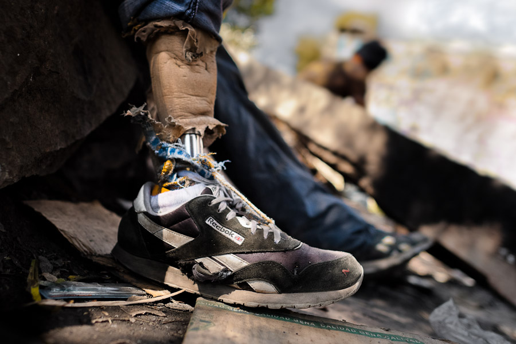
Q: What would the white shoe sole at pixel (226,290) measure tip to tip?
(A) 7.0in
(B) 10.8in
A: (B) 10.8in
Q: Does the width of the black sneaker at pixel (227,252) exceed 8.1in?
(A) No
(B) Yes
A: (A) No
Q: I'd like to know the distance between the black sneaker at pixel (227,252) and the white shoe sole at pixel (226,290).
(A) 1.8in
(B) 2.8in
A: (A) 1.8in
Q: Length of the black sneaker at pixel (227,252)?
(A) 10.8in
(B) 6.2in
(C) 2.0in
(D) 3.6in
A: (A) 10.8in
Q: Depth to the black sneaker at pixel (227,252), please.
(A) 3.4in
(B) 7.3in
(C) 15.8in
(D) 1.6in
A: (C) 15.8in
